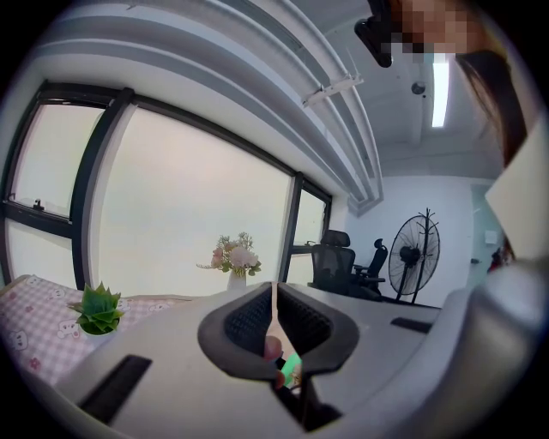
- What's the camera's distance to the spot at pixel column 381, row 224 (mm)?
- Approximately 2173 mm.
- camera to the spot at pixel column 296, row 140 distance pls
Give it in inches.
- Approximately 39.0 in.
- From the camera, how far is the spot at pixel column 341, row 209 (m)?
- Approximately 1.927 m.
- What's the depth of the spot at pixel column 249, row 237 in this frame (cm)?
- Approximately 46.2 cm.
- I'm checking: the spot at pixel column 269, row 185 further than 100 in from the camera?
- No.
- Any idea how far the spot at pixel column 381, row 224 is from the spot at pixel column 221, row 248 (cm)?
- Approximately 292.1 cm.
